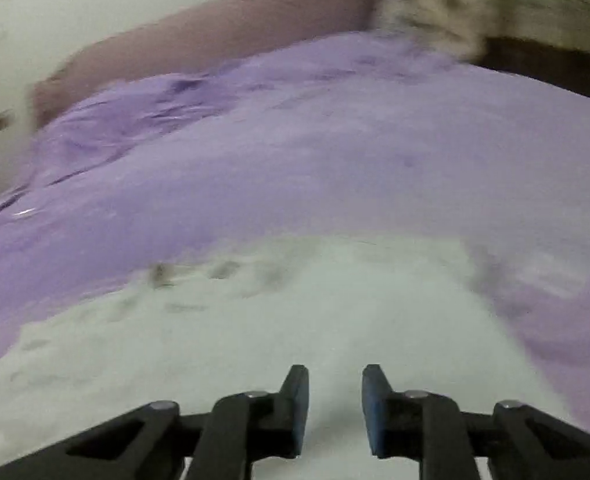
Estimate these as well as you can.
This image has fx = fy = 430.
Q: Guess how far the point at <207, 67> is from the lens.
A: 1838 millimeters
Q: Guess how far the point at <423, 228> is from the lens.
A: 463 millimeters
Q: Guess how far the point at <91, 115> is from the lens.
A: 1535 millimeters
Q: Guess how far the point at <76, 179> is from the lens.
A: 1310 millimeters
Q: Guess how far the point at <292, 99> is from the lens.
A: 1381 millimeters
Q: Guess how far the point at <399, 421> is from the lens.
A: 88 millimeters
